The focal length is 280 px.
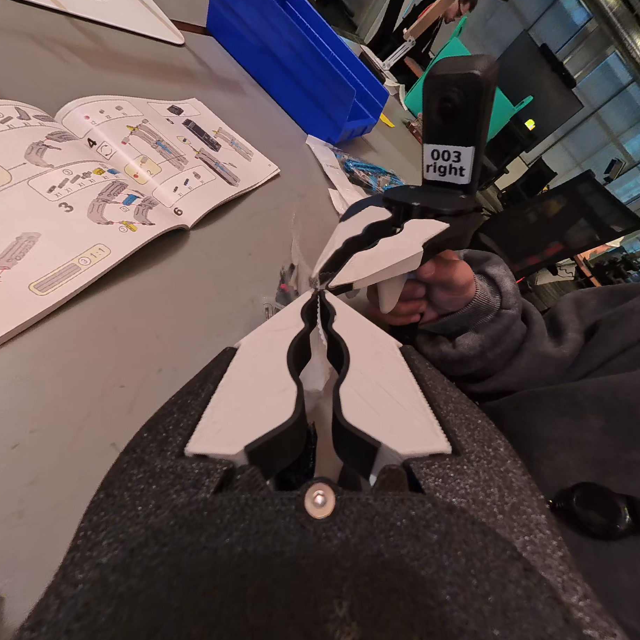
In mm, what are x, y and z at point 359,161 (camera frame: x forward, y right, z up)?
(509, 72, 289)

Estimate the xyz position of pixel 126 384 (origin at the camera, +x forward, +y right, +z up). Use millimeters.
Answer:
(171, -117, -39)

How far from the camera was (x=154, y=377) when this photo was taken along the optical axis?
0.181 m

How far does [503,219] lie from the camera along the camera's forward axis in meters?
1.311

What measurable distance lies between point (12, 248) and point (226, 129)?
285 mm

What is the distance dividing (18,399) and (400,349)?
187 millimetres

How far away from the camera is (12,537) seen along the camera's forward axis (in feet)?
0.401

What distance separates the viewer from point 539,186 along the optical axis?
3803 millimetres

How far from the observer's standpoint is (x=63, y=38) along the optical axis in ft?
0.904

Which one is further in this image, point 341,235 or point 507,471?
point 341,235

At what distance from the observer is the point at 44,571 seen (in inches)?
4.82

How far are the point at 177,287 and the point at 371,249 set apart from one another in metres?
0.152

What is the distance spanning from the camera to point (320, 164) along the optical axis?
46.6cm

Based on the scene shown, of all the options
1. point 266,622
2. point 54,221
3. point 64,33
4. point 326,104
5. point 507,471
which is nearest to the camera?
point 266,622

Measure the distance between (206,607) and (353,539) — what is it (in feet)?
0.075

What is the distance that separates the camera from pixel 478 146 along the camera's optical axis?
0.199m

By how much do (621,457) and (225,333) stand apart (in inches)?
11.81

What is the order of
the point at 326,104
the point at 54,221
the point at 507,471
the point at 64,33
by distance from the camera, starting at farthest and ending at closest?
the point at 326,104 → the point at 64,33 → the point at 54,221 → the point at 507,471

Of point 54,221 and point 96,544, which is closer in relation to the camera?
point 96,544

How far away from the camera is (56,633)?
0.132 feet

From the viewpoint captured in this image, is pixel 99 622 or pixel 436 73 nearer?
pixel 99 622

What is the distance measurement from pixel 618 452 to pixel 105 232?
1.271ft

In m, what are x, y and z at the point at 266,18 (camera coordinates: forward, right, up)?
(0.414, -0.078, 0.448)
